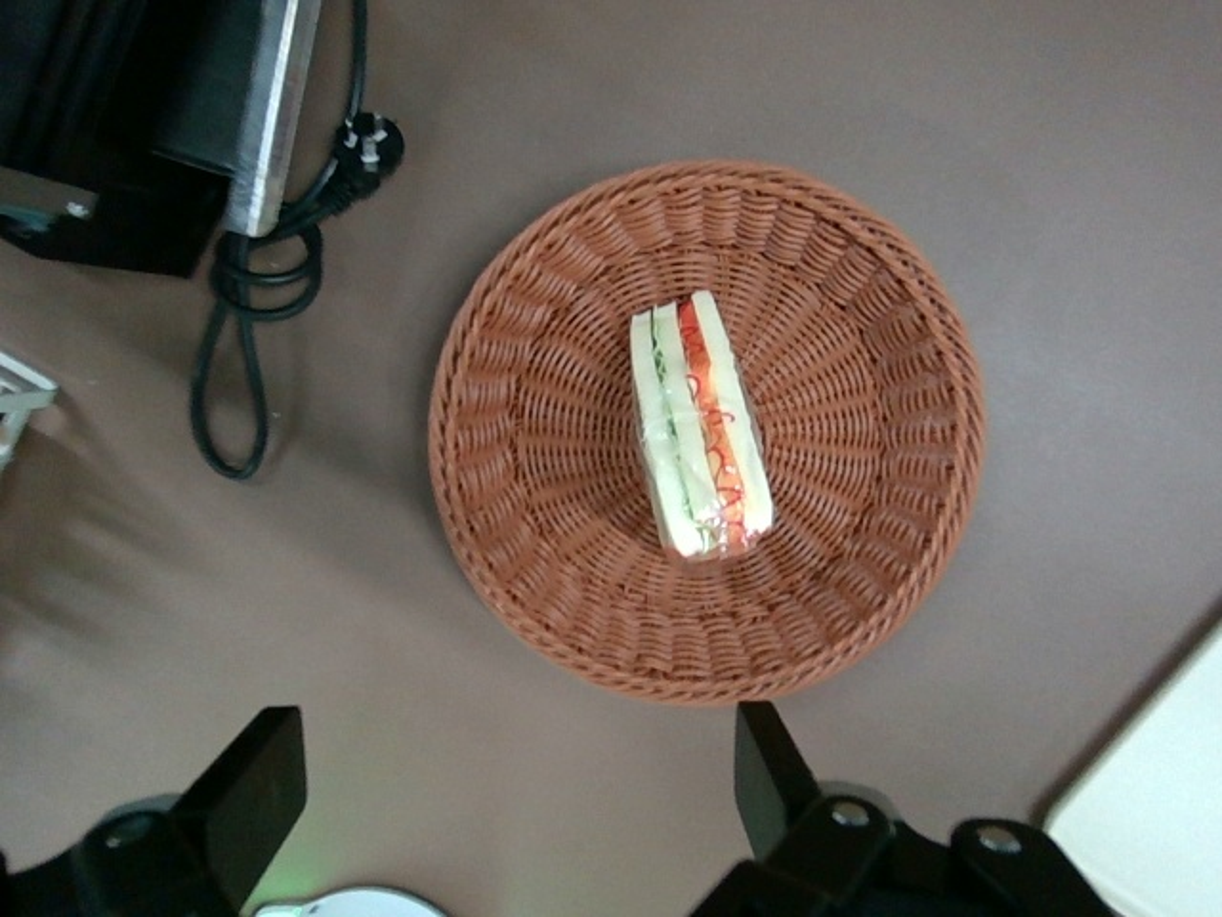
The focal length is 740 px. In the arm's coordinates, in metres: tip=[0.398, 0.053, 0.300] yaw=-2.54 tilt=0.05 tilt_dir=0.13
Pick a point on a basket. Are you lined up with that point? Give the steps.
Basket: at (575, 575)
Where the gripper would land: (615, 488)
Offset right in the image: about -0.025 m
Offset up in the image: about -0.054 m
Image right, in the arm's axes = (cos(yaw), sin(yaw)) = (cos(-2.54), sin(-2.54)) = (-0.824, -0.566)
Image up, in the arm's axes = (-sin(yaw), cos(yaw)) = (0.566, -0.824)
Move = offset right * image right + offset up * image up = -0.025 * (-0.824, -0.566) + (-0.054) * (0.566, -0.824) = (-0.010, 0.059) m
New position = tip + move = (0.398, 0.053) + (-0.010, 0.059) = (0.388, 0.112) m
Distance to move = sqrt((-0.010)^2 + 0.059^2) = 0.060 m
Lined up (within 0.02 m)? 0.060 >= 0.02, so no
